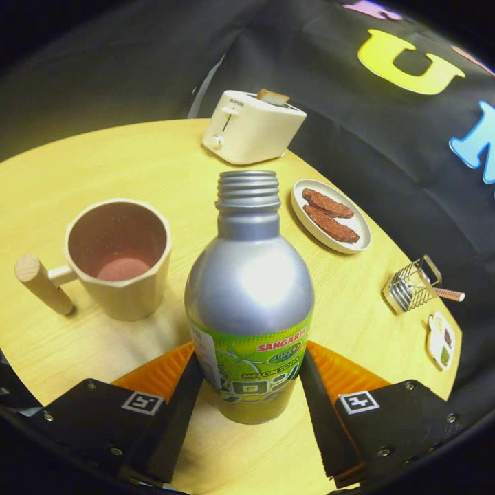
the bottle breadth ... 5.4 centimetres
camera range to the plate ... 40.0 centimetres
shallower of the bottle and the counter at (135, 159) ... the bottle
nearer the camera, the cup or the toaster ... the cup
